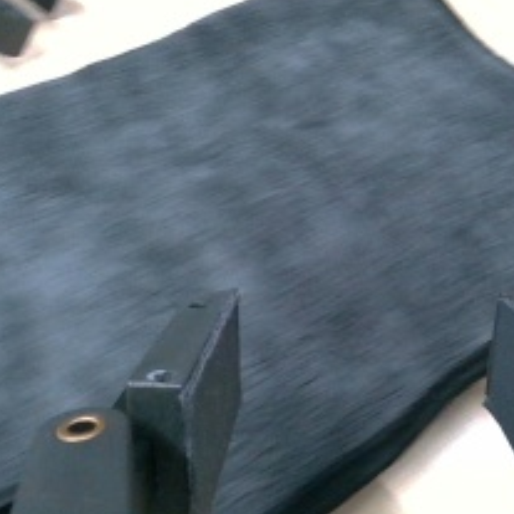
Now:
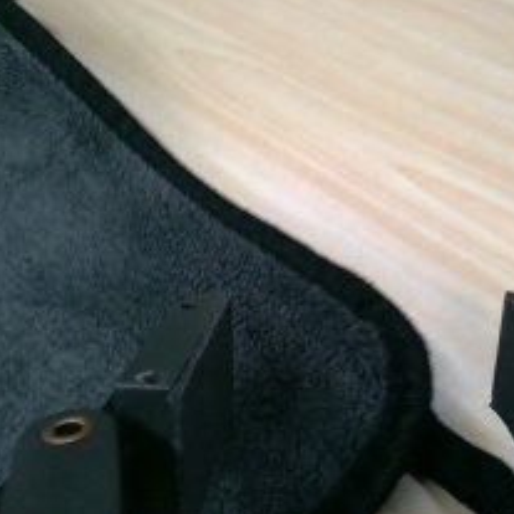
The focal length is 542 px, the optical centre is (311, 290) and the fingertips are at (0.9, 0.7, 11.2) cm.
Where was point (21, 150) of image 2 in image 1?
[394, 37]
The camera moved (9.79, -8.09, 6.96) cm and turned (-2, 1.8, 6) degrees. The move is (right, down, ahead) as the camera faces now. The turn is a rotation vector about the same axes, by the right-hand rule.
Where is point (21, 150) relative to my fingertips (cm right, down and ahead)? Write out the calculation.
Same point in image 1: (394, 37)
Lens distortion: small
Without the rotation = (394, 37) rotated by (2, -1.8, -6) degrees = (350, 8)
Disparity in x = 350 - 21 = 329 px
Pixels from centre = 350 - 311 = 39 px
Depth = (focal length * move right - pixels from centre * move ahead) / disparity = (542 * 9.79 - 39 * 6.96) / 329 = (5306.18 - 271.44) / 329 = 5034.74 / 329 = 15.3 cm
Right of the camera = (x - centre x) * depth / focal length = (21 - 311) * 15.3 / 542 = -8.2 cm
Down from the camera = (y - centre y) * depth / focal length = (150 - 290) * 15.3 / 542 = -4.0 cm
From the fingertips = (right, down, depth) - fingertips = (-8.2, -4.0, 15.3) - (0.9, 0.7, 11.2) = (-9.1, -4.7, 4.1) cm
Would the fingertips close on that exact spot? no
